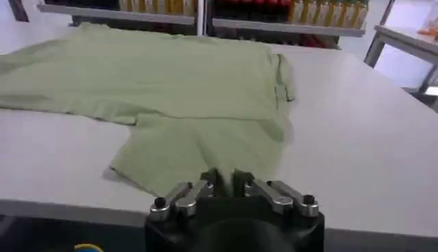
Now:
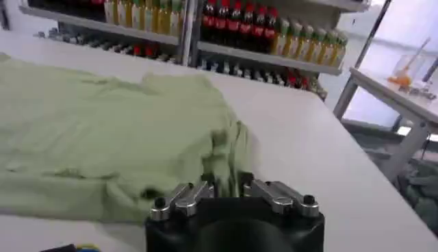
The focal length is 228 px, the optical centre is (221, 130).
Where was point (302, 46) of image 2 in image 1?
[320, 10]
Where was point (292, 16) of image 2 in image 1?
out of view
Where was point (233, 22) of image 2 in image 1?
out of view
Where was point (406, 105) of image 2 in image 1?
out of view
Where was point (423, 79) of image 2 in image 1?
out of view
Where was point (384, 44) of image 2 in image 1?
out of view
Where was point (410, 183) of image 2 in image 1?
out of view
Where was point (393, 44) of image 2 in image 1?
out of view
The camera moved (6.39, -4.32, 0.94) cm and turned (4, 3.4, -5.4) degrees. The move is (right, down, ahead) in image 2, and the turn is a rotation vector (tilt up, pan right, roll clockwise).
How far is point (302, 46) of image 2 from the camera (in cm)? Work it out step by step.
In image 1: (320, 10)
Lens distortion: small
Corrected for the turn = (320, 10) rotated by (-4, -3.4, 5.4) degrees = (311, 41)
Shift in x = 311 − 302 = 9 px, too small to triangulate
Depth by eye ≈ 132.5 cm
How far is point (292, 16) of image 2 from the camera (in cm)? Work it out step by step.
In image 1: out of view, so can't triangulate
Depth by eye ≈ 154.1 cm
